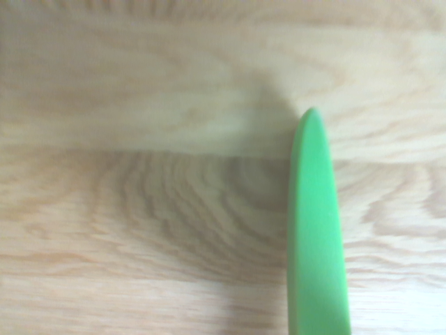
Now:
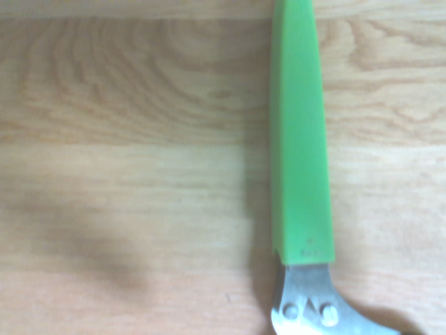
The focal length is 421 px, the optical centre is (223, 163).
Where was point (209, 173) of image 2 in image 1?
[275, 312]
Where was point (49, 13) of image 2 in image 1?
[121, 146]
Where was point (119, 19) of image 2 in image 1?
[193, 155]
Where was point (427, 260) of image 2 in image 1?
out of view
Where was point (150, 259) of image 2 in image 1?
out of view
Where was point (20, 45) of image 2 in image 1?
[90, 177]
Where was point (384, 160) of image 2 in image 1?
out of view
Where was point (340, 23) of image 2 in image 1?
[418, 168]
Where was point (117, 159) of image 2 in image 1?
[184, 295]
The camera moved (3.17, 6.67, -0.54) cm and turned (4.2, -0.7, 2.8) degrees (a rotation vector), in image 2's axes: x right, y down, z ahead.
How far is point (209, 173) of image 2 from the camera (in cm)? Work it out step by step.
Match in image 1: (275, 312)
Lens distortion: small
Corrected for the turn = (275, 312) rotated by (-4.2, 0.7, -2.8) degrees = (290, 345)
Disparity in y = 345 - 173 = 172 px
Pixels from centre = 345 - 163 = 182 px
Depth = (focal length · move down - pixels from centre · move ahead) / disparity = (421 · 6.67 - 182 · (-0.54)) / 172 = (2808.07 - (-98.28)) / 172 = 2906.35 / 172 = 16.9 cm
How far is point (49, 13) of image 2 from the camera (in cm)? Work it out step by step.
Match in image 1: (121, 146)
Lens distortion: small
Corrected for the turn = (121, 146) rotated by (-4.2, 0.7, -2.8) degrees = (126, 182)
Disparity in y = 182 - 13 = 169 px
Pixels from centre = 182 - 163 = 19 px
Depth = (focal length · move down - pixels from centre · move ahead) / disparity = (421 · 6.67 - 19 · (-0.54)) / 169 = (2808.07 - (-10.26)) / 169 = 2818.33 / 169 = 16.7 cm
